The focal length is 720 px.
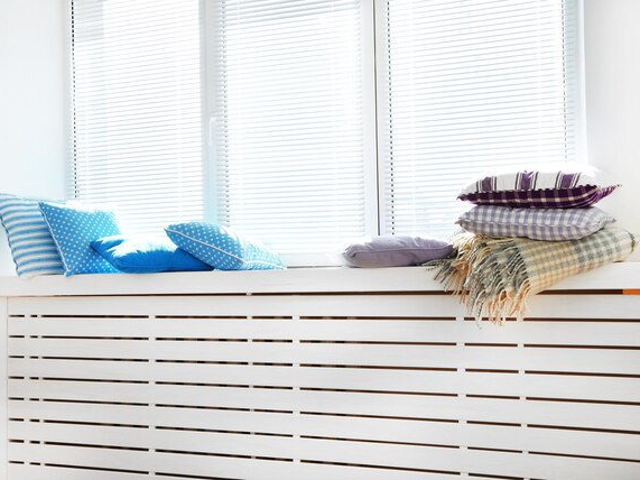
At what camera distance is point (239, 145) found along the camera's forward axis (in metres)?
2.83

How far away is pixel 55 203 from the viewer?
259 cm

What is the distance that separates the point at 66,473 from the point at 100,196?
3.65 ft

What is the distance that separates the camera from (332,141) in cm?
272

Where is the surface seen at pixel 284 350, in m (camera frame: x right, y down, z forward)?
(-0.11, 0.34, 2.25)

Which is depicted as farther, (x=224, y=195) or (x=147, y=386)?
(x=224, y=195)

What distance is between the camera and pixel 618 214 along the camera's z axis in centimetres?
219

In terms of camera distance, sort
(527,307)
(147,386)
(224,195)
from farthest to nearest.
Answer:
(224,195)
(147,386)
(527,307)

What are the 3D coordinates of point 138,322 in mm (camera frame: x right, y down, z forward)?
(-611, 277, 2421)

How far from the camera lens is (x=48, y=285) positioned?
2.51m

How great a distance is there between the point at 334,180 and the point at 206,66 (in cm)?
70

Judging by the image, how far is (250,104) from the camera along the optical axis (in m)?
2.81

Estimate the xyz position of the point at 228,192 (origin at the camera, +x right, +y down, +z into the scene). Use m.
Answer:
(-0.36, -0.19, 2.83)

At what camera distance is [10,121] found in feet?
8.71

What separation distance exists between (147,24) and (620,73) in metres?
1.81

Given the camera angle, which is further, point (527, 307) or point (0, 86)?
point (0, 86)

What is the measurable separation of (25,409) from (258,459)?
893mm

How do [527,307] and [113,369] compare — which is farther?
[113,369]

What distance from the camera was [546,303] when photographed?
201 cm

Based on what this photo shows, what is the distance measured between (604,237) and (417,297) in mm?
539

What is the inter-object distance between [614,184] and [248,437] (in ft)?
4.49

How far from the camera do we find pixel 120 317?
2.46m

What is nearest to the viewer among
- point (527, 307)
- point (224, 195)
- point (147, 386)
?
point (527, 307)
